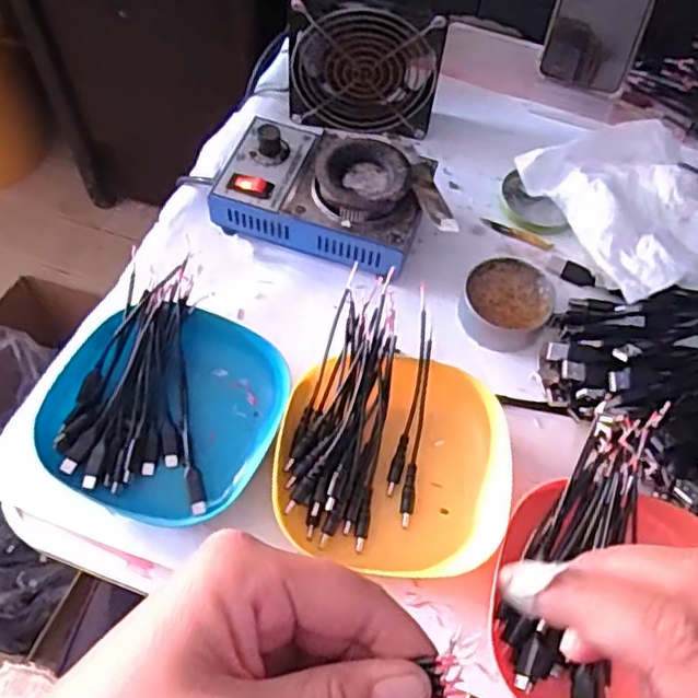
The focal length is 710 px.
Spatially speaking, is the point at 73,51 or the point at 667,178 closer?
the point at 667,178

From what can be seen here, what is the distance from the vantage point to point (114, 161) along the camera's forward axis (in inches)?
45.92

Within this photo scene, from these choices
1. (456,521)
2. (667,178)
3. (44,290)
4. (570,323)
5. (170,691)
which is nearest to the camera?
(170,691)

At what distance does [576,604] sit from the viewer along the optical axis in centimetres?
17.9

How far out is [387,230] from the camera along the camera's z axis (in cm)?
50.6

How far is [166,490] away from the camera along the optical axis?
1.425 ft

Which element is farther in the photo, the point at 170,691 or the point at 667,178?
the point at 667,178

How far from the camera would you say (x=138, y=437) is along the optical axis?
17.52 inches

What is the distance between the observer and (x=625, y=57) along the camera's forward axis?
0.610 metres

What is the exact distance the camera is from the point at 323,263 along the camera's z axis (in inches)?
21.05

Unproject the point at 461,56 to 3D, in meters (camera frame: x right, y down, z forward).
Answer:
(0.103, -0.269, 0.653)

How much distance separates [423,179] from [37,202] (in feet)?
3.055

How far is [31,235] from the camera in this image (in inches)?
47.57

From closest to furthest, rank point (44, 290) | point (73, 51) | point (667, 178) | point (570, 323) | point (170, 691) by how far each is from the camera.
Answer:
point (170, 691) → point (570, 323) → point (667, 178) → point (44, 290) → point (73, 51)

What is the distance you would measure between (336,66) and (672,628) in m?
0.501

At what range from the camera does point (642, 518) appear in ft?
1.403

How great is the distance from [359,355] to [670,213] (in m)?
0.294

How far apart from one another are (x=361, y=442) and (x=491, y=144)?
12.30 inches

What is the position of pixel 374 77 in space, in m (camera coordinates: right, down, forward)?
(0.021, -0.219, 0.570)

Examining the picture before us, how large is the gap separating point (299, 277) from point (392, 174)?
0.101m

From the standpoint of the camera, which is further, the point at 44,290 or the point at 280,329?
the point at 44,290

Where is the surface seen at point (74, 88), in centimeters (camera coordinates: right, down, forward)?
(-40.6, -38.6, 104.9)

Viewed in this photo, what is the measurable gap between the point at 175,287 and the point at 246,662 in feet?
1.035
